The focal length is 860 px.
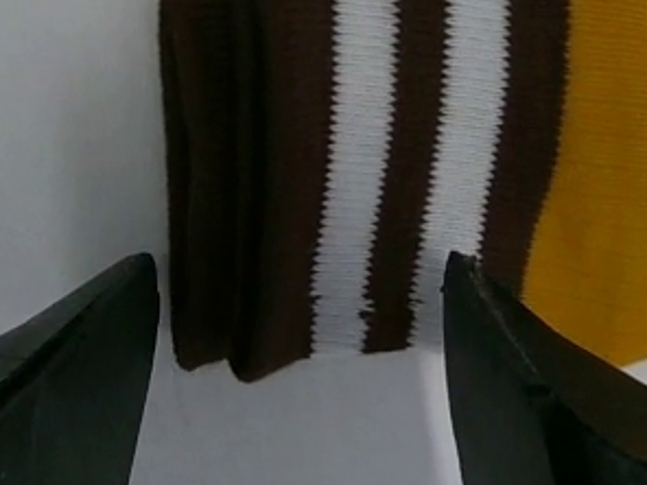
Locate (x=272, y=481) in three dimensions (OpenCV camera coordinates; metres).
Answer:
(-0.010, 0.048, 0.179)

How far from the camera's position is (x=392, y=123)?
14.7 centimetres

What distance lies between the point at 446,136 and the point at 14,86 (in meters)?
0.073

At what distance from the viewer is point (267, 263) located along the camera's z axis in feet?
0.483

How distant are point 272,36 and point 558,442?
0.080 meters

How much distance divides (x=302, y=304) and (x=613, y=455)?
0.091 metres

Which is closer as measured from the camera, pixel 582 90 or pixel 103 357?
pixel 103 357

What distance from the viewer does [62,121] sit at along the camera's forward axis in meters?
0.140

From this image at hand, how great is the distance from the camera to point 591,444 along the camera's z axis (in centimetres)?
7.3

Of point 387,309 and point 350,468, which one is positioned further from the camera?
point 350,468

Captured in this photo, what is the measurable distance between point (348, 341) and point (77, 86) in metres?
0.067

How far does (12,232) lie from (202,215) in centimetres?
3.2

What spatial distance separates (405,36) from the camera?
0.142 m

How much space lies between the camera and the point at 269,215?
0.472 feet

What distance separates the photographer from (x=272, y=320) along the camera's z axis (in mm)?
153

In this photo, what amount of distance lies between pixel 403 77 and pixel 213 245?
43 millimetres

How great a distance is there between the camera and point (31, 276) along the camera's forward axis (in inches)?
5.87

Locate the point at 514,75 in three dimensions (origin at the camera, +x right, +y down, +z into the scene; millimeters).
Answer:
(33, -29, 148)

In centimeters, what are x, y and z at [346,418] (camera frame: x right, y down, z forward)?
(0.5, 3.5, 17.8)

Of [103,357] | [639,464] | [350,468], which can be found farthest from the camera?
[350,468]

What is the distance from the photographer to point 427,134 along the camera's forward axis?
0.489 feet

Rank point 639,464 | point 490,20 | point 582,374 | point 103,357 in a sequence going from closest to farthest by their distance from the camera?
1. point 639,464
2. point 582,374
3. point 103,357
4. point 490,20
